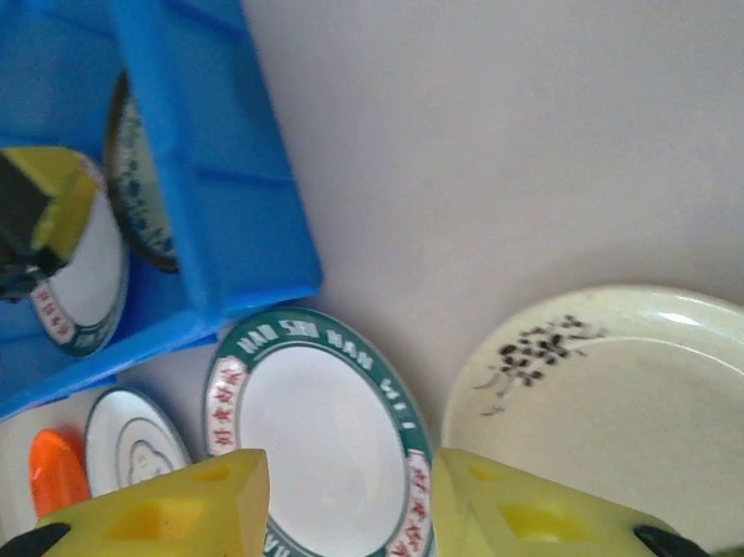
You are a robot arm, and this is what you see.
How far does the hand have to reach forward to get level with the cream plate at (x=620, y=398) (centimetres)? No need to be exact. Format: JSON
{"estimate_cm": 9}
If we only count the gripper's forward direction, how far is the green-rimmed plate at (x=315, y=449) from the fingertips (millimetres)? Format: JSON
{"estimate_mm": 157}
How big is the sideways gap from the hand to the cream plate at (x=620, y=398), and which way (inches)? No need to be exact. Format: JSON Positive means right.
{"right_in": 4}
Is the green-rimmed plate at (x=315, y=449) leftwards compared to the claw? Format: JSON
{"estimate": true}
